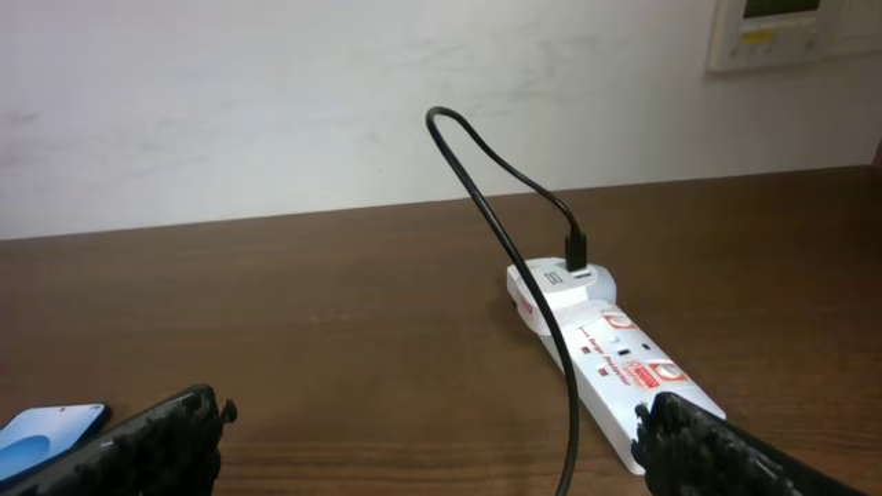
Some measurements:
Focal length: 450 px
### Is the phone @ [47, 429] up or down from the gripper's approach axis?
The gripper should go down.

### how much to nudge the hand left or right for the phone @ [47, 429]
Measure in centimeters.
Probably 28.1 centimeters left.

